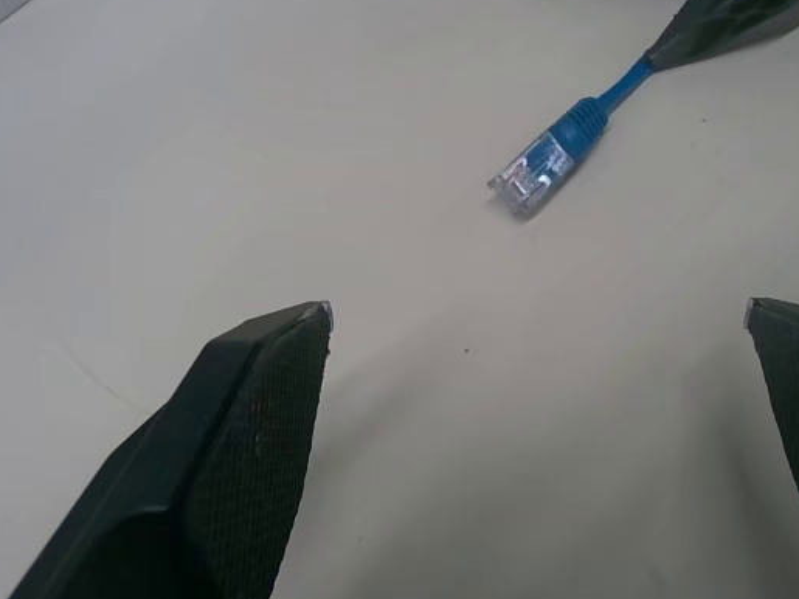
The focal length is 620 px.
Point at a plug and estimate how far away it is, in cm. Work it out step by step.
Pixel: (534, 171)
Endpoints: (539, 138), (570, 172)
Apparent size = sqrt((570 - 539)^2 + (172 - 138)^2) = 46 px
True size: about 1.2 cm
Depth = focal length * true size / apparent size = 620 * 1.2 / 46 = 16.2 cm
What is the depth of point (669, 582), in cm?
10.4
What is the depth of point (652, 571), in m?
0.105
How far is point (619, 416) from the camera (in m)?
0.122
